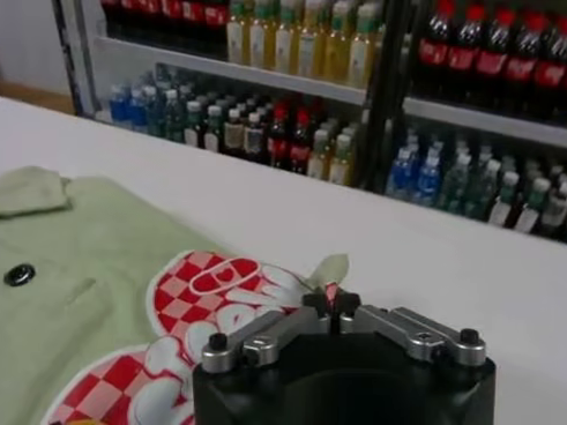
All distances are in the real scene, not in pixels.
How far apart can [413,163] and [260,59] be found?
53.7 centimetres

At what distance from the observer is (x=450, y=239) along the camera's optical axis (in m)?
0.339

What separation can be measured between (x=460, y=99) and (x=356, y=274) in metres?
0.866

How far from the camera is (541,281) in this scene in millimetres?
299

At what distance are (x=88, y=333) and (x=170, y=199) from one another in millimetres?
149

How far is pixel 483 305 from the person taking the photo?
0.273 meters

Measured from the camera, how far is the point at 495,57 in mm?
897

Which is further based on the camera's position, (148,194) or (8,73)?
(8,73)

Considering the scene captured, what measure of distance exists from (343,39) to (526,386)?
3.221 feet

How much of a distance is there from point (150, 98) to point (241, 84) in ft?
1.052

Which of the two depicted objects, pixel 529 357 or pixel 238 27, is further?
pixel 238 27

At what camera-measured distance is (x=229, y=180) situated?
0.400 metres

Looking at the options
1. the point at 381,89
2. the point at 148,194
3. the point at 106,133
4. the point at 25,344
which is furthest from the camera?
the point at 381,89

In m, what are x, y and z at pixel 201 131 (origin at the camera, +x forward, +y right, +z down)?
(1.300, -0.266, -0.268)

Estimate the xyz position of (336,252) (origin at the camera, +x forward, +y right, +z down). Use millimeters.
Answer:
(314, 44, 33)

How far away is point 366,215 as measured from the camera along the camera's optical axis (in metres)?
0.364

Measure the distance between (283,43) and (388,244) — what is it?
90.0 cm

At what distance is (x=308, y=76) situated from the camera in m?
1.085

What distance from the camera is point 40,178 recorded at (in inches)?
14.81

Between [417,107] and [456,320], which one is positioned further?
[417,107]

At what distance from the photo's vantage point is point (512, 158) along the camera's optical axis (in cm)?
108.3

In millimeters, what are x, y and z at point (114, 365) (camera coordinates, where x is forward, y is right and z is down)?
(221, -93, 85)

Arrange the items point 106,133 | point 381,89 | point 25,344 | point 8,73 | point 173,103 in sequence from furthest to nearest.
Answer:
point 8,73 → point 173,103 → point 381,89 → point 106,133 → point 25,344
